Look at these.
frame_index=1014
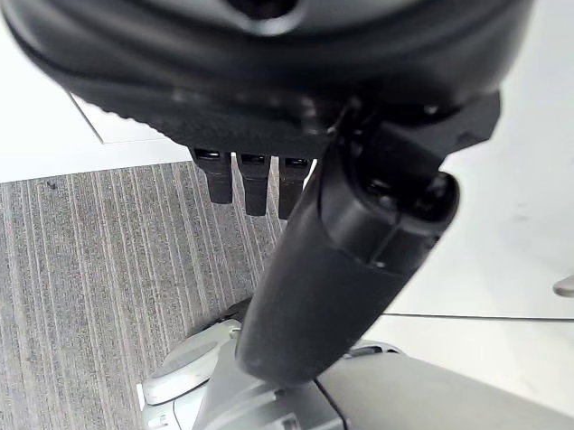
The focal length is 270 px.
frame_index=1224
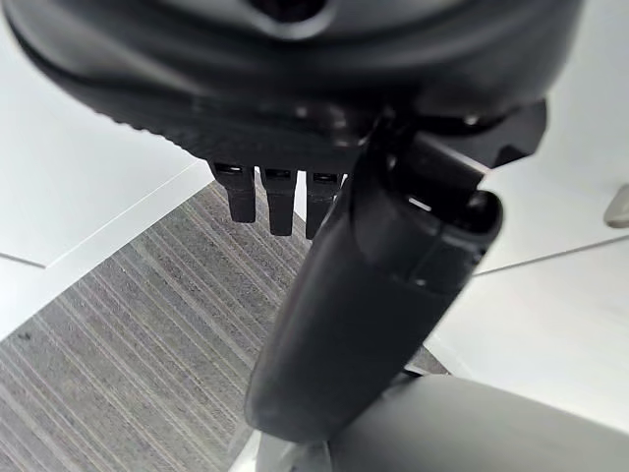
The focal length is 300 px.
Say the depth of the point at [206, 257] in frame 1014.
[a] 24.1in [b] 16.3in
[a] 24.1in
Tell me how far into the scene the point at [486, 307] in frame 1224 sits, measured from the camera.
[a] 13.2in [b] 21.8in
[a] 13.2in
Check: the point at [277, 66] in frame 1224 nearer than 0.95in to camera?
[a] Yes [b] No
[b] No
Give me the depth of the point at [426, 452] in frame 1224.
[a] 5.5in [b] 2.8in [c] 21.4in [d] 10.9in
[b] 2.8in
